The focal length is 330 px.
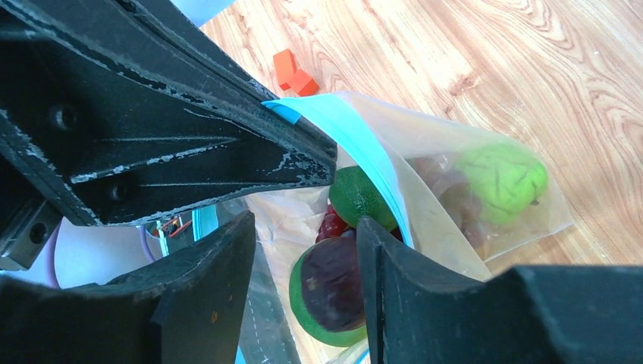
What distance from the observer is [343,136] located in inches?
3.80

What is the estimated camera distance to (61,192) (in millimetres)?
92

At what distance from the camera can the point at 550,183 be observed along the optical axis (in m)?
0.294

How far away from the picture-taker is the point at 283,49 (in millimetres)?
449

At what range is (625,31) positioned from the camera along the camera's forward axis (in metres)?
0.301

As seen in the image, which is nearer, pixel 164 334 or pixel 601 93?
pixel 164 334

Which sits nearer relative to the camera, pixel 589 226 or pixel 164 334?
pixel 164 334

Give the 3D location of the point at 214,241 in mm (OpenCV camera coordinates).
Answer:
(-34, 20, 106)

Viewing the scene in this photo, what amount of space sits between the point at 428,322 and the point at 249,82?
82mm

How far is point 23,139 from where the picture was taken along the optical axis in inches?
2.98

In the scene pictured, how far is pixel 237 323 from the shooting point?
0.119 m

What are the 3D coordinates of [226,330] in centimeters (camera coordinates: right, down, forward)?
(-3.0, 4.8, 10.5)

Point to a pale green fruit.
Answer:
(500, 178)

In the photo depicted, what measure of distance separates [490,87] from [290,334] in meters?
0.335

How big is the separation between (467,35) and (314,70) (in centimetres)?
18.3

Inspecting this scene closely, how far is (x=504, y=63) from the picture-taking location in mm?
335

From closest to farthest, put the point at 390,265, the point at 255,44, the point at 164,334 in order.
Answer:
1. the point at 164,334
2. the point at 390,265
3. the point at 255,44

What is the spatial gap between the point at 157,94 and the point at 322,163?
0.053 meters
